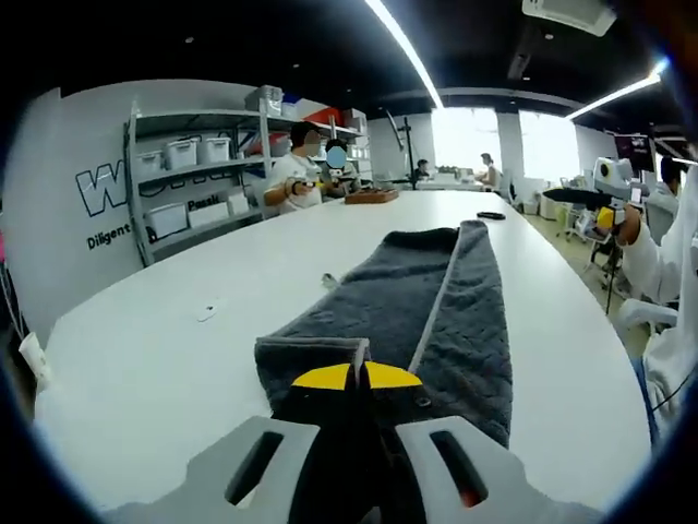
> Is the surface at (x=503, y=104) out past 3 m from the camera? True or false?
True
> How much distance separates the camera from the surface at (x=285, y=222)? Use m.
1.01 m
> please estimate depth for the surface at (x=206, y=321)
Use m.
0.29 m
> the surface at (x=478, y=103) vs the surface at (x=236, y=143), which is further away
The surface at (x=478, y=103)
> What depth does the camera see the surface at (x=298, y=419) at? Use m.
0.06 m
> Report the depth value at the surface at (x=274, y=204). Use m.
1.48 m
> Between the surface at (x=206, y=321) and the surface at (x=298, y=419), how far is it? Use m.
0.30 m
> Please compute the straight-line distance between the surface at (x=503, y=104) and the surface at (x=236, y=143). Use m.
6.06 m
